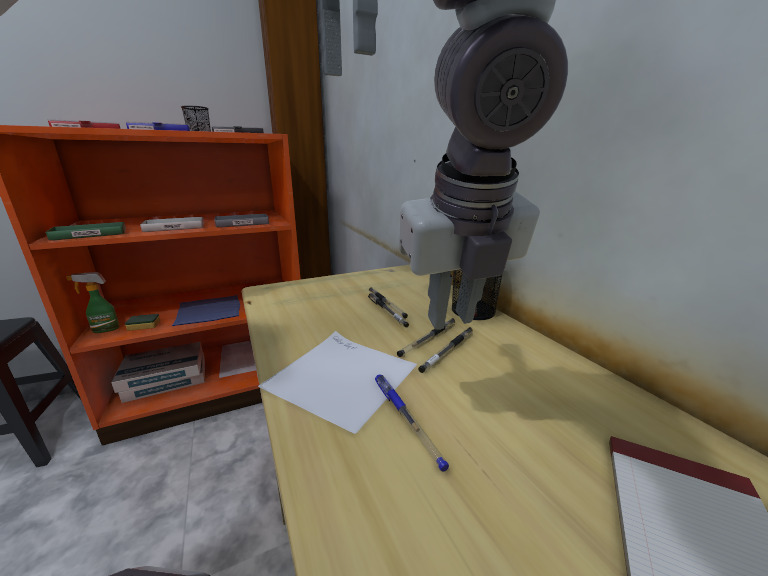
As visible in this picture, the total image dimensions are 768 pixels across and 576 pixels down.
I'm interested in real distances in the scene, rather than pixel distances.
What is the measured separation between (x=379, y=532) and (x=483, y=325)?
0.39 meters

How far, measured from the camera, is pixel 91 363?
1263 millimetres

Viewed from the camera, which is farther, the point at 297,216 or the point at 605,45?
the point at 297,216

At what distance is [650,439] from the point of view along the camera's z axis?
13.84 inches

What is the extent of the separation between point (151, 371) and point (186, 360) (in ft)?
0.42

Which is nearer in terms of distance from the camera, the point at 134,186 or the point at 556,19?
the point at 556,19

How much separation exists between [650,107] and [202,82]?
159.8 cm

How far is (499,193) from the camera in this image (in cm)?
24.3

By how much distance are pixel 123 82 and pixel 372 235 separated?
1142 millimetres

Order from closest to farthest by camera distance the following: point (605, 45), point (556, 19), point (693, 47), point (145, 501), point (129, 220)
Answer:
point (693, 47)
point (605, 45)
point (556, 19)
point (145, 501)
point (129, 220)

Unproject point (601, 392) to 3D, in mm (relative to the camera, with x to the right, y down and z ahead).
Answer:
(274, 132, 422)

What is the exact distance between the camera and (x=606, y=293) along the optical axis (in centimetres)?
46.1

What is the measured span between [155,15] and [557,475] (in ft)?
6.06

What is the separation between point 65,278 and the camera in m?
1.17

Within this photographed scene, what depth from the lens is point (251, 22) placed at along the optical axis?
139.3 cm

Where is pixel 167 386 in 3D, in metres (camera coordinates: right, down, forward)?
(-0.906, 0.412, 1.402)

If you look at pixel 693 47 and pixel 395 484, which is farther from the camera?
pixel 693 47

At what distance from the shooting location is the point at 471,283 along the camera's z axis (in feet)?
1.08

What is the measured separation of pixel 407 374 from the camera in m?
0.45

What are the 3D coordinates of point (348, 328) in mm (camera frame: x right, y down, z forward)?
(-61, 70, 576)

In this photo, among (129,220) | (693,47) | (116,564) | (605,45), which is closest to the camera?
(693,47)

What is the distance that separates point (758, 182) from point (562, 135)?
9.03 inches

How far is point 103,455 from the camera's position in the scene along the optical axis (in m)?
1.23
